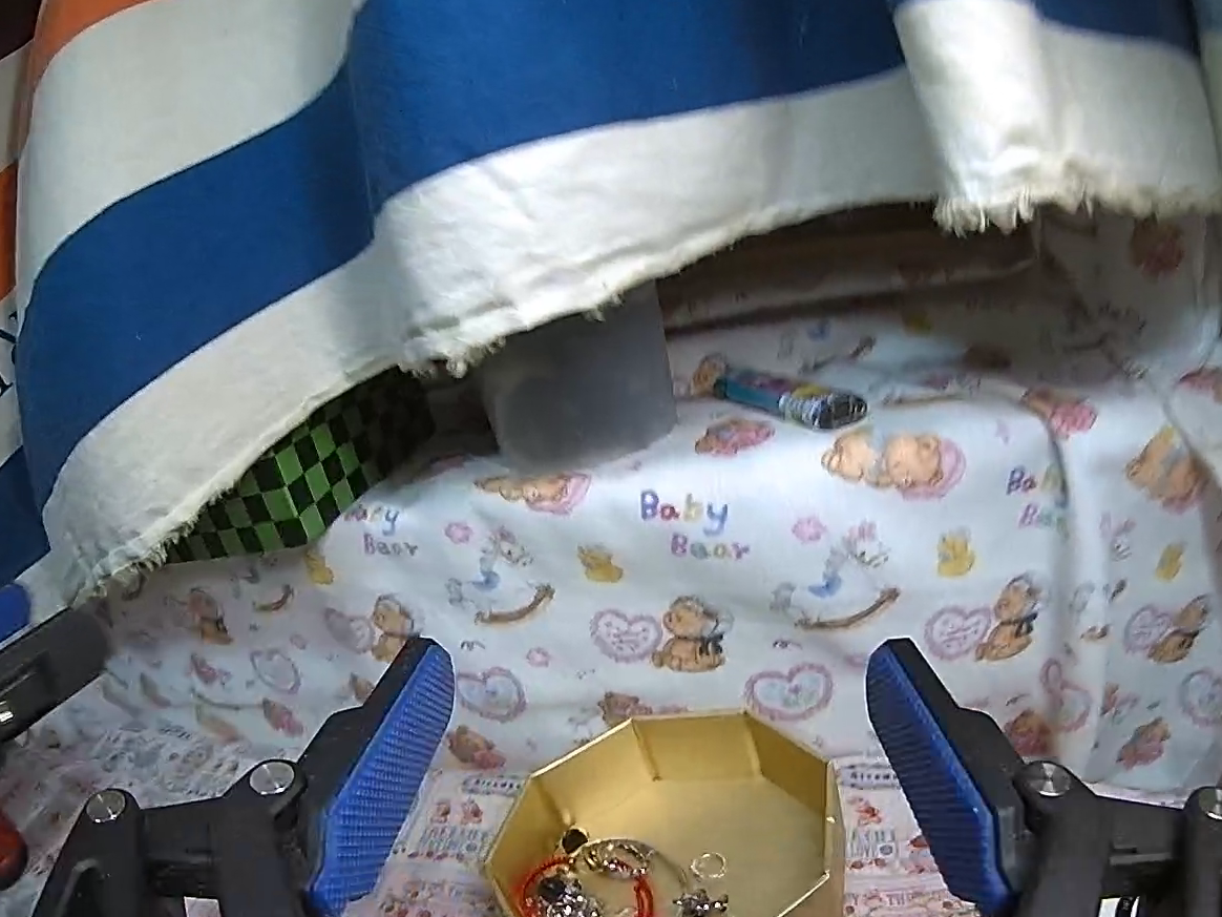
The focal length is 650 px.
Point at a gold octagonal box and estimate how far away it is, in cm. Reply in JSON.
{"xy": [773, 825], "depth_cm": 22.0}
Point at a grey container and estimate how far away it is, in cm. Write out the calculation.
Pixel: (585, 390)
Edges: (491, 427), (668, 357)
Size in pixels = sqrt((668 - 491)^2 + (427 - 357)^2) = 190 px
True size: about 7.5 cm
Depth = focal length * true size / size in pixels = 650 * 7.5 / 190 = 25.7 cm
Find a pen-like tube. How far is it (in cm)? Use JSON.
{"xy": [786, 393], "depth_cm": 24.2}
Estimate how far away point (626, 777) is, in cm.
25.2
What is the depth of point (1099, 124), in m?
0.121
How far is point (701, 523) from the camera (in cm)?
21.8
